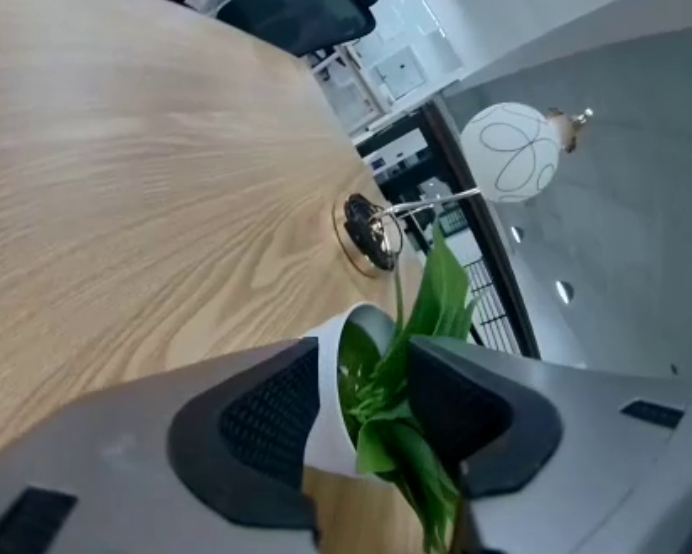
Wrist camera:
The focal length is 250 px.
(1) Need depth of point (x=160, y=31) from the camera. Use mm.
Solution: Close to 160 millimetres.
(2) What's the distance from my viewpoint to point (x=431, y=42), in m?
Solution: Maybe 3.179 metres.
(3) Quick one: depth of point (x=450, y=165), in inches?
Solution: The depth is 25.6 inches.
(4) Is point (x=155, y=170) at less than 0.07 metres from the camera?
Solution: no
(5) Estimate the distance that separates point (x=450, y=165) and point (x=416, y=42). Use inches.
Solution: About 185.7 inches apart.
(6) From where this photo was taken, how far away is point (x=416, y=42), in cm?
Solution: Point (x=416, y=42) sits about 322.3 centimetres away.
